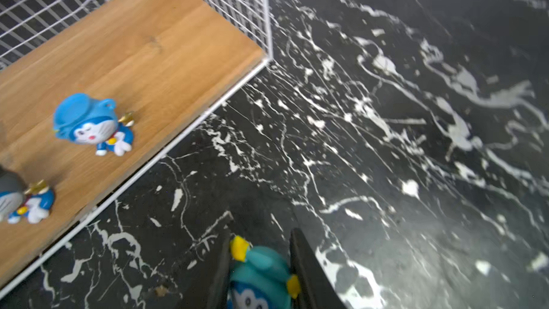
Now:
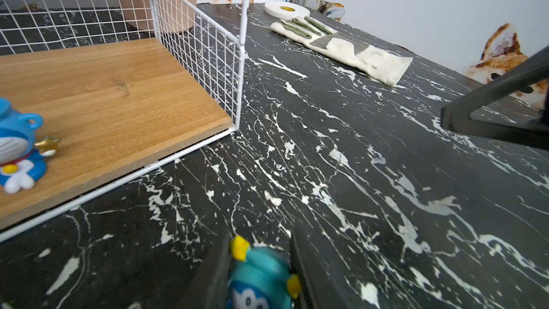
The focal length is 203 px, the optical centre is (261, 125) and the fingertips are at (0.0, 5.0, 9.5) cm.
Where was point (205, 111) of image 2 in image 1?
[235, 47]
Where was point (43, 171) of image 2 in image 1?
[132, 136]
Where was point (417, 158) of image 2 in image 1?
[487, 42]
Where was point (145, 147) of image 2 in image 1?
[195, 99]
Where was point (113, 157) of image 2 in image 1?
[174, 114]
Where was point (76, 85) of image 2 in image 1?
[117, 52]
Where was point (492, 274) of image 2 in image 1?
out of view
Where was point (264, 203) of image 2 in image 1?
[308, 127]
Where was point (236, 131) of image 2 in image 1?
[270, 61]
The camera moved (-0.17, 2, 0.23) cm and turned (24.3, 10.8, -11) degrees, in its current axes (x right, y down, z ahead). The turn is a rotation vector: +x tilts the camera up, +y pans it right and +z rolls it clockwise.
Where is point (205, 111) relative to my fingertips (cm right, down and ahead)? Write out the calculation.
Same point in image 1: (235, 47)
Lens distortion: small, but non-square pixels can throw off triangulation
Depth by eye ≈ 18.9 cm
Right of the camera = (x - centre x) * depth / focal length = (205 - 261) * 18.9 / 203 = -5.2 cm
Down from the camera = (y - centre y) * depth / focal length = (111 - 125) * 18.9 / 203 = -1.3 cm
From the fingertips = (right, down, depth) - fingertips = (-5.2, -1.3, 18.9) - (0.0, 5.0, 9.5) = (-5.2, -6.3, 9.4) cm
Between the fingers? no
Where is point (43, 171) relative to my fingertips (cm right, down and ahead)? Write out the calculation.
Same point in image 1: (132, 136)
Lens distortion: small
Without the rotation = (132, 136) rotated by (-24.3, -10.8, 11) degrees = (43, 202)
Parallax in y = 202 - 171 = 31 px
Pixels from centre = 202 - 125 = 77 px
Depth = (focal length * move down - pixels from centre * move ahead) / parallax = (203 * 2 - 77 * 0.23) / 31 = (406 - 17.71) / 31 = 388.29 / 31 = 12.5 cm
Right of the camera ≈ -13.5 cm
Down from the camera ≈ 2.7 cm
From the fingertips = (right, down, depth) - fingertips = (-13.5, 2.7, 12.5) - (0.0, 5.0, 9.5) = (-13.5, -2.3, 3.0) cm
Between the fingers? no
